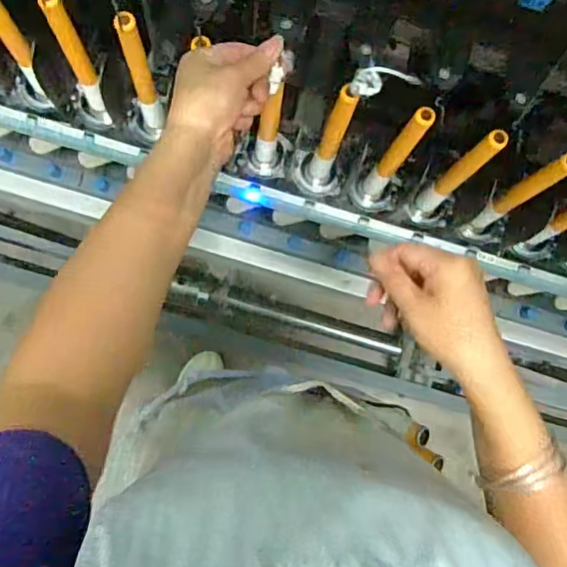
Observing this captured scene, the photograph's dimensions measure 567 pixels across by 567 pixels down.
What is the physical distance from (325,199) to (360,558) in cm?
48.5

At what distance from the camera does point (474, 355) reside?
15.50 inches

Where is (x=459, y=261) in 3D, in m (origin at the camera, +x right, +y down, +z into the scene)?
(0.127, -0.016, 0.404)

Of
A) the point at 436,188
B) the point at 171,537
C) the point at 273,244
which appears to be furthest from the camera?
the point at 273,244

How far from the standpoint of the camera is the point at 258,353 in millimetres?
1364

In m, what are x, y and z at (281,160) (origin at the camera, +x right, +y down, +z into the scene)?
(-0.003, -0.152, 0.691)

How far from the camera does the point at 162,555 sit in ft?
0.797

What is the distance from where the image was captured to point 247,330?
4.425 ft

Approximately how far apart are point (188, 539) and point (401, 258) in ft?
0.853

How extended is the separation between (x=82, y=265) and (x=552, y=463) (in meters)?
0.354

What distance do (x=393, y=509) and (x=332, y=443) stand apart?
0.309ft

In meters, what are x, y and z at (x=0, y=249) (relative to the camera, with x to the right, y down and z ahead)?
(-0.713, -0.087, 1.409)

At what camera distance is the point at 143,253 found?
1.292ft

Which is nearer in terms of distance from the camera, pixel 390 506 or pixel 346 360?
pixel 390 506

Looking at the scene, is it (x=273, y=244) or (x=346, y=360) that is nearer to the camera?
(x=273, y=244)

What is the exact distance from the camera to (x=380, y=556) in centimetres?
26.1

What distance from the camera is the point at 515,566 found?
0.275 m

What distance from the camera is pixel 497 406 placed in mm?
393

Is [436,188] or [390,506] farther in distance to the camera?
[436,188]

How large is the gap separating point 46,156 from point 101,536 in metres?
0.645

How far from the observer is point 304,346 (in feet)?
4.435

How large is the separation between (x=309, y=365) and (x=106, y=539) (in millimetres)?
1113

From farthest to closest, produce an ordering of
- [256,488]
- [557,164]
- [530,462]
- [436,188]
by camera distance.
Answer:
[436,188] > [557,164] > [530,462] > [256,488]
